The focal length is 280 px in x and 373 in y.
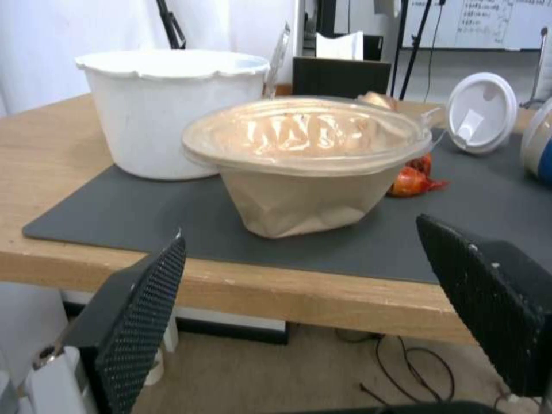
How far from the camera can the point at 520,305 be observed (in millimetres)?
67

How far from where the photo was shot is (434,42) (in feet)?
7.27

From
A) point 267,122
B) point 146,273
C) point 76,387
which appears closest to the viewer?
point 76,387

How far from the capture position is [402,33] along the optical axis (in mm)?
2188

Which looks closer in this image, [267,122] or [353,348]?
[267,122]

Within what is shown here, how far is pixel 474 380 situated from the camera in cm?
106.2

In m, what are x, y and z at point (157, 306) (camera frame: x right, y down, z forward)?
(-0.040, 0.025, 0.095)

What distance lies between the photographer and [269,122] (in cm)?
27.9

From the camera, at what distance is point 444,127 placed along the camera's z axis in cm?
54.3

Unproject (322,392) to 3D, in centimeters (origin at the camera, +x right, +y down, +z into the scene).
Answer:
(17.0, 48.8, 99.5)

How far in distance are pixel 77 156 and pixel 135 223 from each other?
7.51 inches

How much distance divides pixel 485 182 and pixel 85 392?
41.8 centimetres

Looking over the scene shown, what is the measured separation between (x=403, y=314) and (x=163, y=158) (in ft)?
0.82

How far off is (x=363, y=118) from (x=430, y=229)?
0.20m

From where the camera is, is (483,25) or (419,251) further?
(483,25)

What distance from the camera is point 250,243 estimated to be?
23.1 cm

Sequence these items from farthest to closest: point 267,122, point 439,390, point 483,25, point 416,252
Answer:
point 483,25, point 439,390, point 267,122, point 416,252

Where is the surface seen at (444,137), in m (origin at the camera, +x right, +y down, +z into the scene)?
(0.299, -0.095, 0.490)

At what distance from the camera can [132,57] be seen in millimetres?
402

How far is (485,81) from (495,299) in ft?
1.41

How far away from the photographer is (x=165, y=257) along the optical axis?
102mm

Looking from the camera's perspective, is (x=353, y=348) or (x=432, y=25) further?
(x=432, y=25)

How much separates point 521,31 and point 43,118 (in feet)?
9.67
